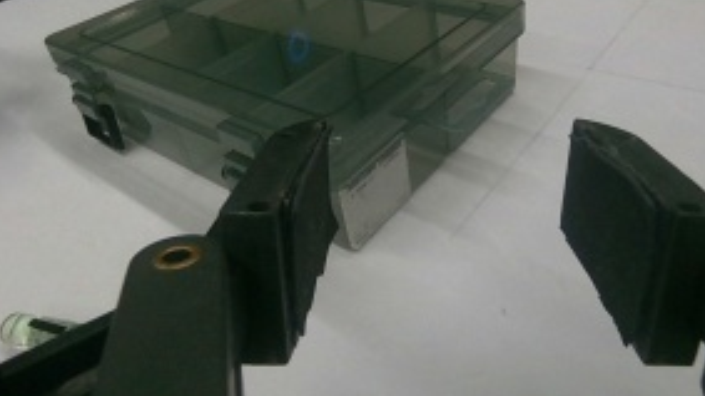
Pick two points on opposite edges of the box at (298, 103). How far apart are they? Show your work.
Physical span ≈ 19.8 cm
Endpoints: (59, 69), (474, 128)
Span in pixels = √((474 − 59)² + (128 − 69)²) = 419 px
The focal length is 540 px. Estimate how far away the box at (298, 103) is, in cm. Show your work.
Distance = focal length × physical span / span in pixels = 540 × 19.8 / 419 = 25.5 cm
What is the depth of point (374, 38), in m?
0.24
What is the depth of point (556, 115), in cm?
24.9
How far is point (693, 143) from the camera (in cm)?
22.5
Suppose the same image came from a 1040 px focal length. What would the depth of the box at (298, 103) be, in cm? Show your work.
Distance = focal length × physical span / span in pixels = 1040 × 19.8 / 419 = 49.1 cm
